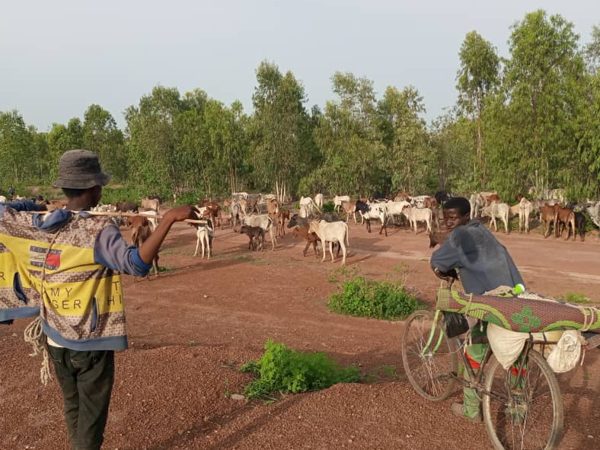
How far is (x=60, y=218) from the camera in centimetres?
265

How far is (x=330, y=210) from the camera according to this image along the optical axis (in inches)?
1122

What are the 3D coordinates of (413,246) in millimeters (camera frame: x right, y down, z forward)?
(4652, 850, 18266)

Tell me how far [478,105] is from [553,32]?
9.39 meters

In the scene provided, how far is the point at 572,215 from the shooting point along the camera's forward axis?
18.9 metres

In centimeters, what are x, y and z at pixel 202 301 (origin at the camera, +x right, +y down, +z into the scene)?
(-232, 182, 1034)

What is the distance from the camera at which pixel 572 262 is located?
1467cm

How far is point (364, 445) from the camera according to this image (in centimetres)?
368

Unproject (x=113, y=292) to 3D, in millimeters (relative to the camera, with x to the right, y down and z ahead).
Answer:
(-1201, 435, 2759)

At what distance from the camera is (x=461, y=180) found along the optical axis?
28304 millimetres

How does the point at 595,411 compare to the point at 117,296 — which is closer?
the point at 117,296

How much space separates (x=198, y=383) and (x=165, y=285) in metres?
7.78

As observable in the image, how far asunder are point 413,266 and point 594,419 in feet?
32.2

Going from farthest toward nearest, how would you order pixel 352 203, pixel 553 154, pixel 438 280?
pixel 352 203 > pixel 553 154 > pixel 438 280

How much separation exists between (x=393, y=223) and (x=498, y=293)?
825 inches

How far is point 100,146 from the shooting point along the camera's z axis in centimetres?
5069

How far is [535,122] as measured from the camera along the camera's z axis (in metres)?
21.5

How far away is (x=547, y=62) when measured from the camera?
2111 centimetres

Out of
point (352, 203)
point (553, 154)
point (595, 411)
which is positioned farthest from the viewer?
point (352, 203)

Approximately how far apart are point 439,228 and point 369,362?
16.8 metres

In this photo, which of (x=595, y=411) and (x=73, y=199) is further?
(x=595, y=411)

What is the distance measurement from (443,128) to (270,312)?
46294 millimetres
